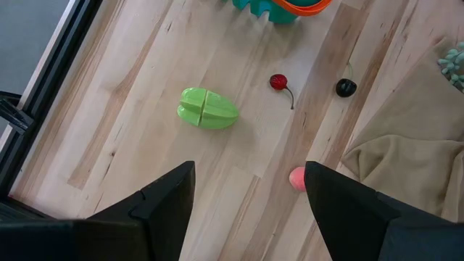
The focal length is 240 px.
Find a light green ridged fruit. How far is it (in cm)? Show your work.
Position in the image: (208, 109)
Endpoints: (179, 99), (235, 121)
Size in pixels = sqrt((235 - 179)^2 + (121 - 99)^2) = 60 px
Actual size ≈ 7.7 cm
Depth = focal length * actual size / size in pixels = 240 * 7.7 / 60 = 30.8 cm
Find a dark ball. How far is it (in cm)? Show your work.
Position in the image: (346, 87)
Endpoints: (336, 88), (356, 88)
Size in pixels = 356 - 336 = 20 px
Actual size ≈ 2.6 cm
Depth = focal length * actual size / size in pixels = 240 * 2.6 / 20 = 31.2 cm
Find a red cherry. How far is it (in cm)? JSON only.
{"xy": [279, 81], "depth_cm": 31.6}
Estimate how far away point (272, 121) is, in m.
0.328
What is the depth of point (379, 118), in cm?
32.6
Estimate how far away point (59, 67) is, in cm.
32.8
